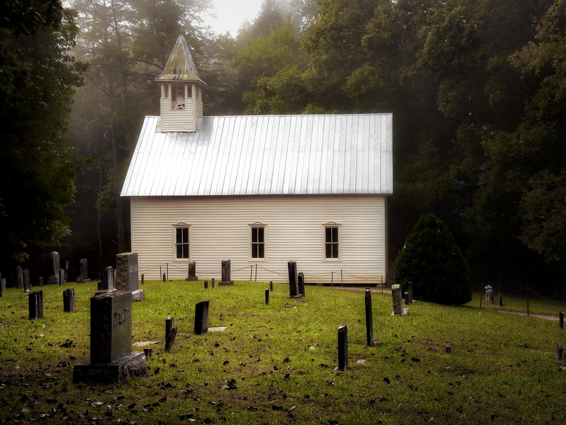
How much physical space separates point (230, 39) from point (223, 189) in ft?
103

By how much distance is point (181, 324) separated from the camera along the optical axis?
1181 cm

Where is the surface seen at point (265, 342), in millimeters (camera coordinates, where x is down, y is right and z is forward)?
(2644, -348, 10400)

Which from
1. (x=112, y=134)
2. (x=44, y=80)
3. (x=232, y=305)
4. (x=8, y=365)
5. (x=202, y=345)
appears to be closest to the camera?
(x=8, y=365)

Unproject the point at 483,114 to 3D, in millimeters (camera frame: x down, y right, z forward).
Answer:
(-5862, 12092, 30864)

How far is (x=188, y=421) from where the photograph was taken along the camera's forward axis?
6553mm

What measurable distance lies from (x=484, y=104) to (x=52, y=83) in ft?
77.0

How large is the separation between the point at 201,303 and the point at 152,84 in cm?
3206

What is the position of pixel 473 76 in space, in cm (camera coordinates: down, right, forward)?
(-775, 1087, 2928)

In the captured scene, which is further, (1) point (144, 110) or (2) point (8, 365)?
(1) point (144, 110)

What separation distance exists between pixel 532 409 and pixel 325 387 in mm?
2971

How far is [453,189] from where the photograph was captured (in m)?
31.5

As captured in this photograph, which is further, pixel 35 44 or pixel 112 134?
pixel 112 134

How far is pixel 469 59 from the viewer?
90.8 feet

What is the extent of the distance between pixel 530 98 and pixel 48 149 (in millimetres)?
23758

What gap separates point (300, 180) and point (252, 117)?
5296mm

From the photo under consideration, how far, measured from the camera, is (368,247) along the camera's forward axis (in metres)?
23.0

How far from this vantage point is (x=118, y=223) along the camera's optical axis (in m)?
36.5

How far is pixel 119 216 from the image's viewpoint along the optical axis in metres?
36.1

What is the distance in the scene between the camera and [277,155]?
81.0 ft

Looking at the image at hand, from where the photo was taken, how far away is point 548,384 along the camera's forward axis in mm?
8518

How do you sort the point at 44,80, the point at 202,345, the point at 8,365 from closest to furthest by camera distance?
the point at 8,365, the point at 202,345, the point at 44,80

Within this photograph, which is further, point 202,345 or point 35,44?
point 35,44
